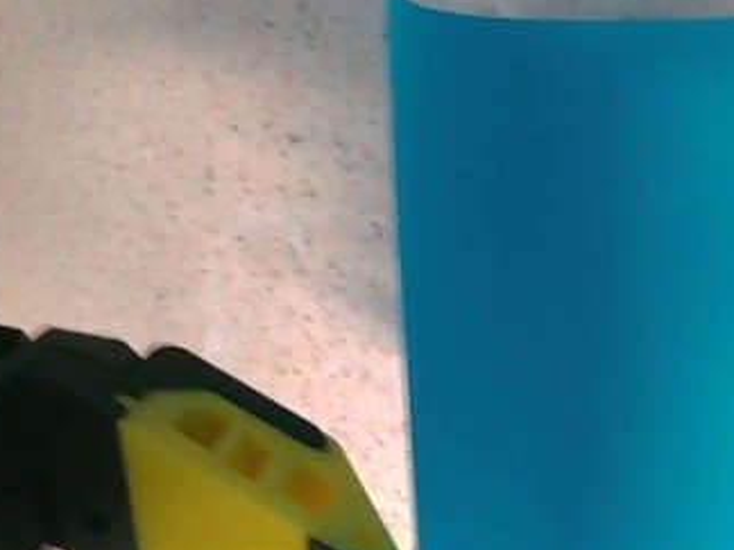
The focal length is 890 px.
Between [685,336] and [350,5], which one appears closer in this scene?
[685,336]

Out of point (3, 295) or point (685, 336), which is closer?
point (685, 336)

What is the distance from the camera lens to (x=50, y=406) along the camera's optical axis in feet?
0.53

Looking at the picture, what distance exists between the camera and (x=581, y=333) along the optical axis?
0.18 meters

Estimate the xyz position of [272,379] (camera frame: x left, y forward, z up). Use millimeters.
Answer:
(31, 305, -36)

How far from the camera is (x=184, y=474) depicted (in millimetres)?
157

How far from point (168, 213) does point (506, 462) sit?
206 millimetres

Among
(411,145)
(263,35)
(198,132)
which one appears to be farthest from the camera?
(198,132)

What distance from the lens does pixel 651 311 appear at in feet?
0.55

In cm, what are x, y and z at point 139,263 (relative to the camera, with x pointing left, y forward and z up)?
(9.8, 40.0, 0.4)

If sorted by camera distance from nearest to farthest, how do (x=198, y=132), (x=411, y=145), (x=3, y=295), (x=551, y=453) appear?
(x=551, y=453), (x=411, y=145), (x=198, y=132), (x=3, y=295)

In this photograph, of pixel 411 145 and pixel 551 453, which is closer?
pixel 551 453

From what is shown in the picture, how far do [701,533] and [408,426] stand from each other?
0.09 metres

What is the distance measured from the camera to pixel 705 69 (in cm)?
15.3

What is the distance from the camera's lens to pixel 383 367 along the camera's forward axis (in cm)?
24.8

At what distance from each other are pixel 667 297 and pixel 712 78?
41mm

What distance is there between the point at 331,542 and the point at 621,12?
11.2 cm

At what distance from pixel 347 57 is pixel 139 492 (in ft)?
0.44

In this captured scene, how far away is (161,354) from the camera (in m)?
0.18

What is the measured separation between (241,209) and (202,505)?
0.17m

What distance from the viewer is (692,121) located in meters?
0.16

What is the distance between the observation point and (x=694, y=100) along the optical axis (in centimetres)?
15.5

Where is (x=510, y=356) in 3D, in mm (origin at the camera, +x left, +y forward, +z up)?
(-33, 203, -19)
